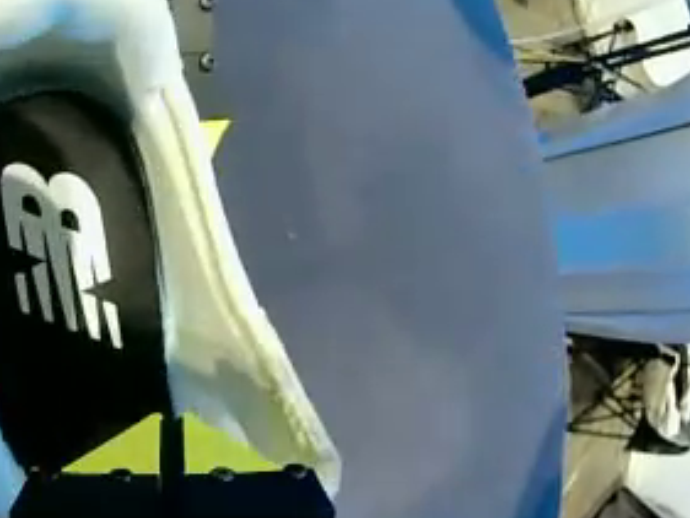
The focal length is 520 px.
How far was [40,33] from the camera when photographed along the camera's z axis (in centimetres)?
8.1

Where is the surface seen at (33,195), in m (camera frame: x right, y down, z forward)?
(-0.086, -0.017, 0.125)

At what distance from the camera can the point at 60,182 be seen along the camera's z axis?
129 millimetres

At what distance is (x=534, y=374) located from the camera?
371 mm

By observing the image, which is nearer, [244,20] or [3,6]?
[3,6]

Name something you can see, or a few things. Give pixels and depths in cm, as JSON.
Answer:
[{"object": "black insole", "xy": [52, 268], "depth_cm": 12.9}]

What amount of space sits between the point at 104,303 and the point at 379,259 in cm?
15.9

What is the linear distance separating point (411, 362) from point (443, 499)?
10.1cm

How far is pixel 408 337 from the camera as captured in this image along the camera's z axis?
0.282 metres

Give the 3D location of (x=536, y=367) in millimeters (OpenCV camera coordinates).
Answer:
(150, 81, 373)

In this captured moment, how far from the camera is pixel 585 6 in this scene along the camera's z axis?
7.712 feet

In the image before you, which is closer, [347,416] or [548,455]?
[347,416]

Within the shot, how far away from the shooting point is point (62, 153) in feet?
0.425

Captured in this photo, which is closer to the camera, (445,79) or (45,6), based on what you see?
(45,6)

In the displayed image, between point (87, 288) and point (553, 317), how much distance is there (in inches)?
14.00

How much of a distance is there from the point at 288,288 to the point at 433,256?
10.1 centimetres

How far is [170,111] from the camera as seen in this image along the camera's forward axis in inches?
4.27

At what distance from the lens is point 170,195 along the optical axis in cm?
11.8
